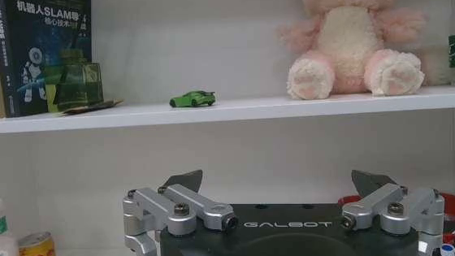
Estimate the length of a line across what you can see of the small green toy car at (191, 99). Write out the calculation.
True size ≈ 7.6 cm
Endpoints: (169, 101), (215, 97)
Size in the image = √((215 - 169)² + (101 - 97)²) = 46 px
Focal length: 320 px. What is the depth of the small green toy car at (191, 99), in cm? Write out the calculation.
Depth = focal length · true size / size in the image = 320 · 7.6 / 46 = 52.9 cm
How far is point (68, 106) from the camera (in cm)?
60.1
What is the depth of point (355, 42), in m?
0.527
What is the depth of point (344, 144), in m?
0.685
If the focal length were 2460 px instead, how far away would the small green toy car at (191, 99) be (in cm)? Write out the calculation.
Depth = focal length · true size / size in the image = 2460 · 7.6 / 46 = 406.4 cm
